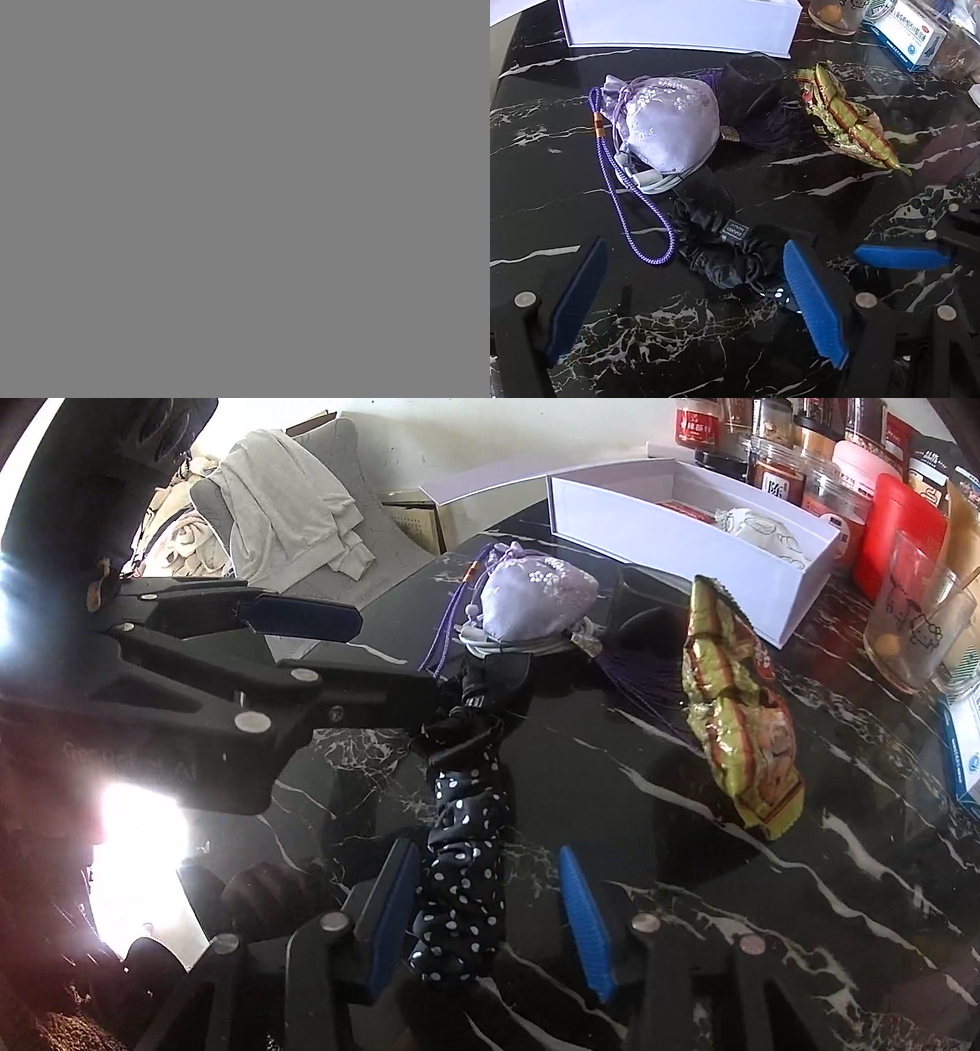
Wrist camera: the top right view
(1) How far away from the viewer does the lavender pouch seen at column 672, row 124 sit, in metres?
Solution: 0.167 metres.
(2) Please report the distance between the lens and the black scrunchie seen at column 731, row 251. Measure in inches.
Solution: 6.2 inches.
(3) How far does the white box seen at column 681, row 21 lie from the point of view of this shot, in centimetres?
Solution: 23.6 centimetres.
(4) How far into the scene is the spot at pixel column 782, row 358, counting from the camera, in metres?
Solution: 0.155 metres.
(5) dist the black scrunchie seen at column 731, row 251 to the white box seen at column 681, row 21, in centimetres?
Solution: 20.8 centimetres.
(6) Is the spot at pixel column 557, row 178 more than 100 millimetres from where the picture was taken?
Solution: Yes.
